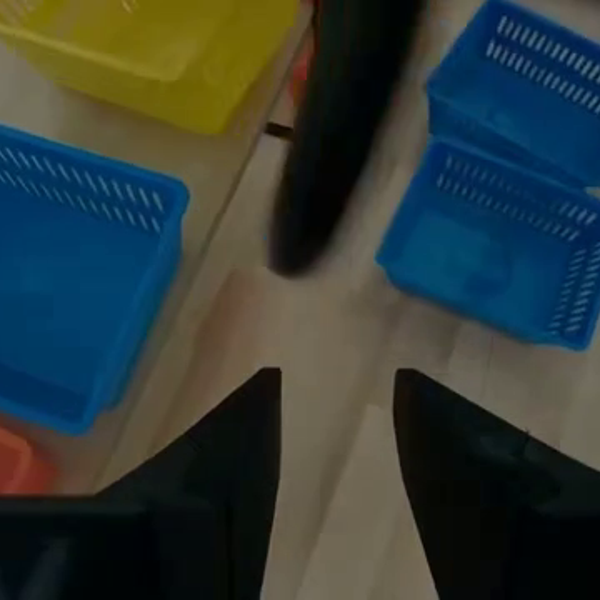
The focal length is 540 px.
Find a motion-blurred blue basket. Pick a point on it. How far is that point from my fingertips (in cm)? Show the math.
Where the fingertips would meet: pixel (347, 399), depth ≈ 11.0 cm
Motion-blurred blue basket: pixel (502, 244), depth ≈ 43.3 cm
Forward = object depth - fingertip depth = 43.3 - 11.0 = 32.3 cm
Right of the fingertips ≈ 15.5 cm
Down from the fingertips ≈ -6.8 cm
Distance = √(forward² + right² + down²) = √(32.3² + 15.5² + (-6.8)²) = 36.5 cm
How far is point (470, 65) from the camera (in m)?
0.467
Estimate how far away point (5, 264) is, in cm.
27.4
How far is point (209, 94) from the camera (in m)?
0.254
